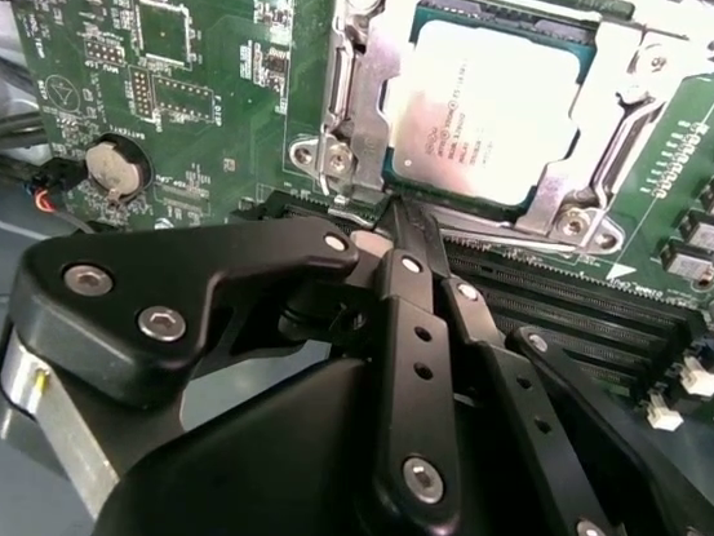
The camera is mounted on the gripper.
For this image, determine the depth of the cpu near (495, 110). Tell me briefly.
The cpu near (495, 110) sits 12.7 cm from the camera.

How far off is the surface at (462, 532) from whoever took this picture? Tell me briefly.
The distance from the camera to the surface at (462, 532) is 6.9 cm.

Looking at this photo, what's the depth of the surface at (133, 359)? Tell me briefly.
Measured from the camera, the surface at (133, 359) is 6.9 cm away.

